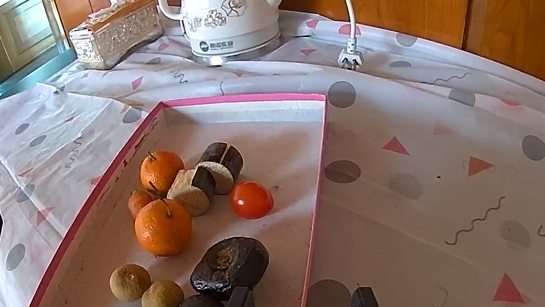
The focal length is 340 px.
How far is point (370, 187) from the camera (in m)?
0.28
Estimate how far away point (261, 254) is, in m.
0.20
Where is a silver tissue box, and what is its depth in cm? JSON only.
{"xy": [115, 32], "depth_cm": 53.2}
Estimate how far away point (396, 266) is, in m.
0.23
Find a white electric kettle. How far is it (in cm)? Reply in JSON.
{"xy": [229, 3], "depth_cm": 41.2}
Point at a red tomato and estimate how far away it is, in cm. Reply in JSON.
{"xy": [252, 199], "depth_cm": 24.3}
